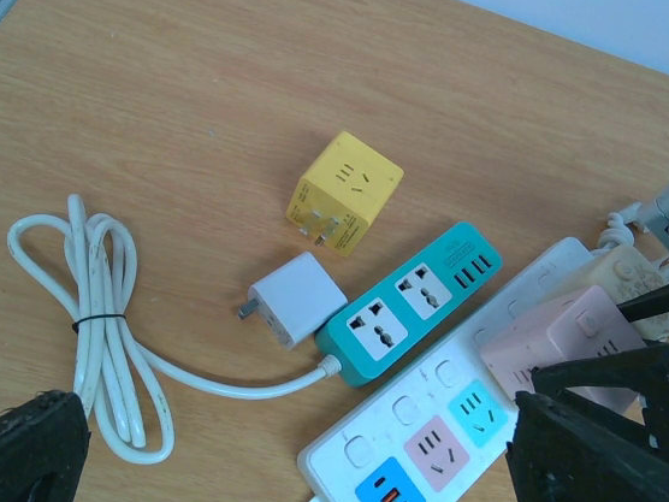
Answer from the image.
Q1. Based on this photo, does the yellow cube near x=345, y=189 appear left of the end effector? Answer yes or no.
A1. No

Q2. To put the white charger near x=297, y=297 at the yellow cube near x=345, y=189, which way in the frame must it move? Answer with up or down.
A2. up

